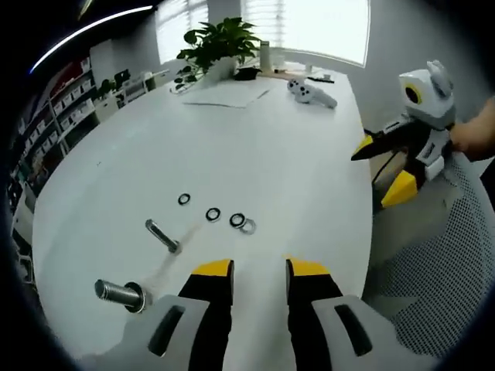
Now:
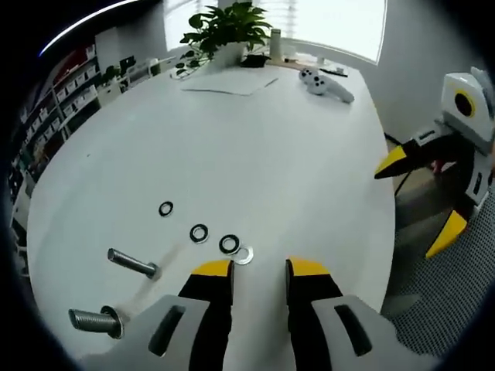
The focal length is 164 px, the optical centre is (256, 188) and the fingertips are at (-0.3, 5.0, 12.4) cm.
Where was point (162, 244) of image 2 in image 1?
[181, 226]
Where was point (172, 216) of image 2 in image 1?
[190, 204]
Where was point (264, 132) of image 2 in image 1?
[259, 138]
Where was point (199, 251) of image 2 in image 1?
[213, 228]
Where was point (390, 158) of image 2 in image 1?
[362, 145]
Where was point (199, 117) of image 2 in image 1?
[202, 127]
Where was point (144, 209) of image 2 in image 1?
[163, 201]
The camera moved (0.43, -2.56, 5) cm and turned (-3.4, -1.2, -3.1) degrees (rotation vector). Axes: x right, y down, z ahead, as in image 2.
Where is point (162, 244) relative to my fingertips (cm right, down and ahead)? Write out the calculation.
Match in image 1: (181, 226)
Lens distortion: too large to triangulate
Depth ≈ 13.6 cm
Right of the camera ≈ -9.4 cm
Down from the camera ≈ 5.6 cm
From the fingertips = (right, down, depth) - fingertips = (-9.4, 5.6, 13.6) - (-0.3, 5.0, 12.4) = (-9.1, 0.6, 1.2) cm
Between the fingers? no
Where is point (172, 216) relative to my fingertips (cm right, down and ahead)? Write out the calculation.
Match in image 1: (190, 204)
Lens distortion: too large to triangulate
Depth ≈ 15.6 cm
Right of the camera ≈ -8.9 cm
Down from the camera ≈ 2.9 cm
From the fingertips = (right, down, depth) - fingertips = (-8.9, 2.9, 15.6) - (-0.3, 5.0, 12.4) = (-8.6, -2.1, 3.2) cm
Between the fingers? no
